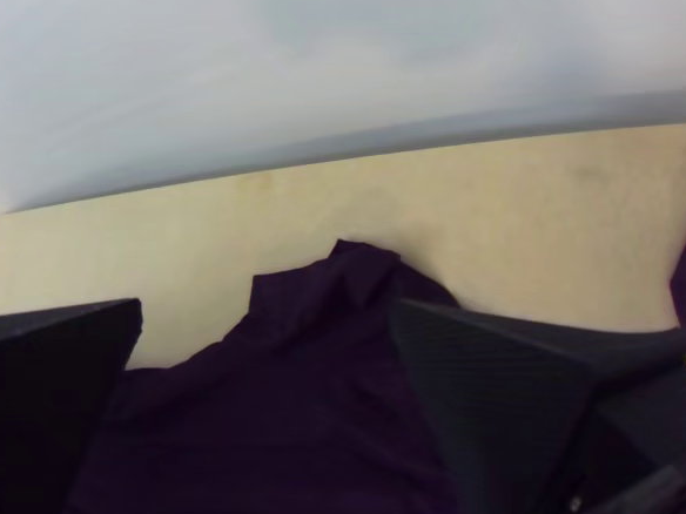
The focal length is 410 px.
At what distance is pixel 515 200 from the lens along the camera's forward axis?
301 millimetres

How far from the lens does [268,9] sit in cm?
24.3

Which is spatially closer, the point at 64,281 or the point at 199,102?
the point at 199,102

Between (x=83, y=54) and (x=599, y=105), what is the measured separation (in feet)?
1.615

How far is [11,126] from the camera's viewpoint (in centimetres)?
32.9

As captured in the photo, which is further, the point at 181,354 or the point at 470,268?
the point at 181,354

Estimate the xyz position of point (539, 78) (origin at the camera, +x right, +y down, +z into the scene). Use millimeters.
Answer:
(184, -150, 306)

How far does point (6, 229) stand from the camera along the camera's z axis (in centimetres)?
52.2

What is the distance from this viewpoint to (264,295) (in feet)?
1.076

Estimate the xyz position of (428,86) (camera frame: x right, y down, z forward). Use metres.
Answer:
(0.078, -0.144, 0.323)

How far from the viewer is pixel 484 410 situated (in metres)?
0.072

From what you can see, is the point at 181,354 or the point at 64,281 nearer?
the point at 181,354

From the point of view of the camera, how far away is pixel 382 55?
29.1 centimetres

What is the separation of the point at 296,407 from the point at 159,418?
0.137 meters

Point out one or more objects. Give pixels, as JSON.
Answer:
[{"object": "shirt", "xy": [281, 432]}]

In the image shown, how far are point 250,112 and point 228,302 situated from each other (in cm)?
17.8

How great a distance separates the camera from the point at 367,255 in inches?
11.70

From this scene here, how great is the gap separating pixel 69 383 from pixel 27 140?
464 mm
